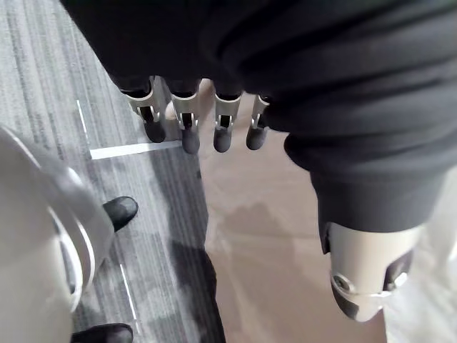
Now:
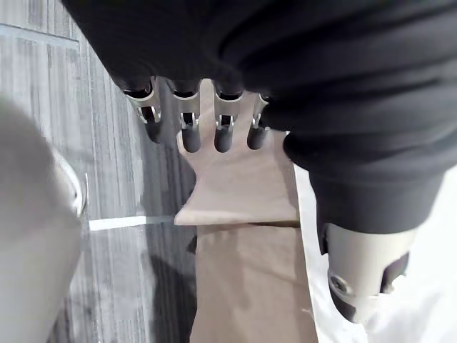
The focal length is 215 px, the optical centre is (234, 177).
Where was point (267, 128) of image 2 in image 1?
on the gripper
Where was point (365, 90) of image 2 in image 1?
on the gripper
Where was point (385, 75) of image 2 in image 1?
on the gripper
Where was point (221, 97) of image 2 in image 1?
on the gripper
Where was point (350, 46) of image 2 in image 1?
on the gripper
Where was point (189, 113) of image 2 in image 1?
on the gripper
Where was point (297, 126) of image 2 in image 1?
on the gripper
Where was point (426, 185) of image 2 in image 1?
on the gripper
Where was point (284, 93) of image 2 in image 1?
on the gripper
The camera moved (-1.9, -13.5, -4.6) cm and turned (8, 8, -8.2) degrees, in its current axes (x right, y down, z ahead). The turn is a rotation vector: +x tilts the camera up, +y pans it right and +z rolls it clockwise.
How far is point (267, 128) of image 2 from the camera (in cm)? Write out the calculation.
Match in image 1: it moves with the camera, so can't triangulate
Depth by eye ≈ 14.9 cm
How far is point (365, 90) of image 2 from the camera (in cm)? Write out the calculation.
Match in image 1: it moves with the camera, so can't triangulate
Depth by eye ≈ 4.8 cm
